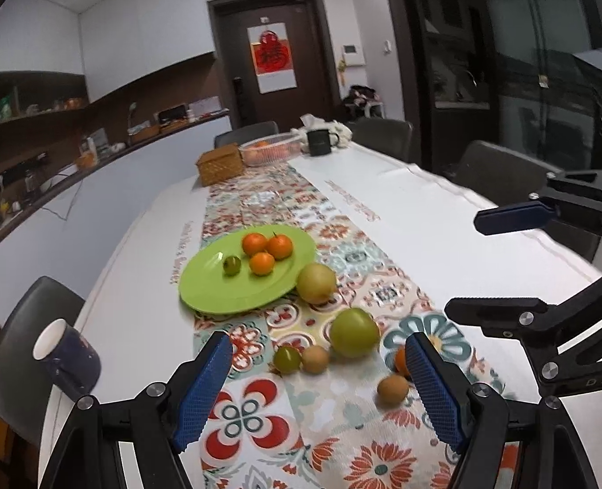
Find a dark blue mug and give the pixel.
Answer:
(67, 357)

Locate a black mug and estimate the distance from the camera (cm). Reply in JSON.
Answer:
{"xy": [320, 142], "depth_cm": 94.6}

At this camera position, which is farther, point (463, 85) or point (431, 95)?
point (463, 85)

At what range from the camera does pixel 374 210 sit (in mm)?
520

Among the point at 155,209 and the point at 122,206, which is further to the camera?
the point at 122,206

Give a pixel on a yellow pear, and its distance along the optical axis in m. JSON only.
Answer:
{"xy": [316, 283], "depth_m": 0.309}

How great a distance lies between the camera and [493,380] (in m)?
0.186

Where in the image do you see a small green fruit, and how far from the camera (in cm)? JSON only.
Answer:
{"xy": [232, 264], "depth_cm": 40.2}

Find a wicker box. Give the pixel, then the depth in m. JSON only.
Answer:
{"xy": [220, 167], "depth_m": 0.921}

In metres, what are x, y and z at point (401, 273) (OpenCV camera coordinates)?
(0.135, 0.037, 0.348)

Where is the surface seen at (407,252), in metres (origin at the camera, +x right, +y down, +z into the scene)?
(0.159, 0.010, 0.385)

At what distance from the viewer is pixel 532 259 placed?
306 mm

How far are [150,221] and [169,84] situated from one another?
1677 mm

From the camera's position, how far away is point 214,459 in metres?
0.179

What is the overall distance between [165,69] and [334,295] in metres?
2.081

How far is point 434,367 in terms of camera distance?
82 millimetres

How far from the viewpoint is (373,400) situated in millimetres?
209

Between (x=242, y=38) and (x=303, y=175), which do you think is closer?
(x=303, y=175)

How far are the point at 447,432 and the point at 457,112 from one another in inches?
96.64

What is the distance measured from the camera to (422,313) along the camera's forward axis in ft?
0.923

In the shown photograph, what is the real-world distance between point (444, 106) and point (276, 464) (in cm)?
238.8

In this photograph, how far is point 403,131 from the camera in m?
0.798

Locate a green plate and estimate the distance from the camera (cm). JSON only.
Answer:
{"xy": [215, 291], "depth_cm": 38.6}
